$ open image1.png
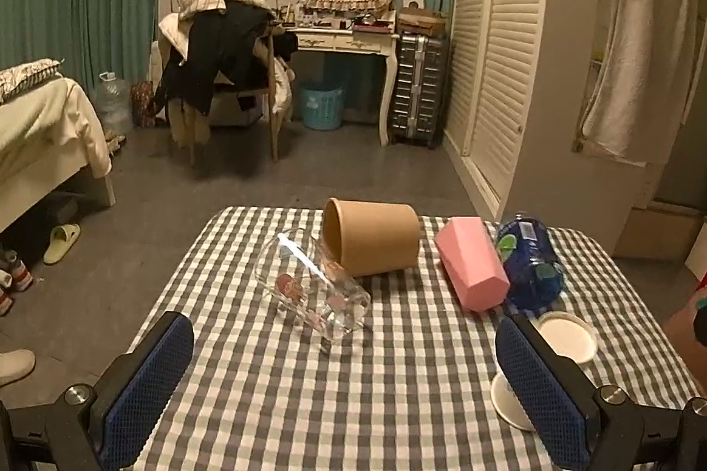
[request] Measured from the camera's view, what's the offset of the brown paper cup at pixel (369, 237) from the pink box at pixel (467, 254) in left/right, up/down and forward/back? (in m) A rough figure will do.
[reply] Left by 0.10m, then up by 0.02m, then back by 0.00m
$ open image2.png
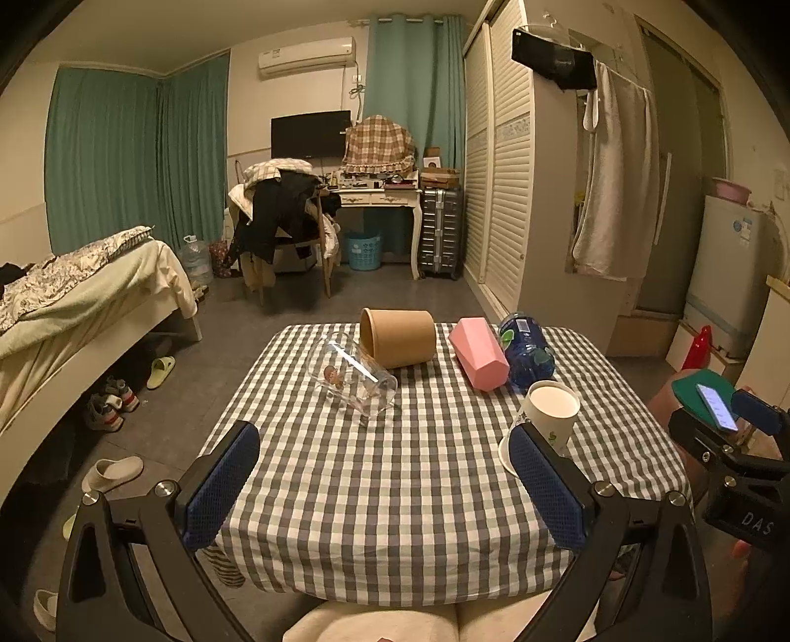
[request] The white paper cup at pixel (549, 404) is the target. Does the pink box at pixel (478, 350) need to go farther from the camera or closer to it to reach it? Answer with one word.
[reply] Closer
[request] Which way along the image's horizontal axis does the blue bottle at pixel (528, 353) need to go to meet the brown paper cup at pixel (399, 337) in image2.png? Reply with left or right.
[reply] Left
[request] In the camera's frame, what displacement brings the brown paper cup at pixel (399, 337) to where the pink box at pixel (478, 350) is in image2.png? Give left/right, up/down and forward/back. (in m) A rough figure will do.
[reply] Right by 0.10m, then down by 0.02m, then back by 0.01m
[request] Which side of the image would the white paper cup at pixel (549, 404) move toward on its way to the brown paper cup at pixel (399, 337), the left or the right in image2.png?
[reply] Left
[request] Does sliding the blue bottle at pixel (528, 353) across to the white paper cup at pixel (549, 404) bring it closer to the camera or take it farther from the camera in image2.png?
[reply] Closer
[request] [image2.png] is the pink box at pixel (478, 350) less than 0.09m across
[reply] Yes
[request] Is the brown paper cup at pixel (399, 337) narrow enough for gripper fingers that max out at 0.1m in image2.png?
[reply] Yes
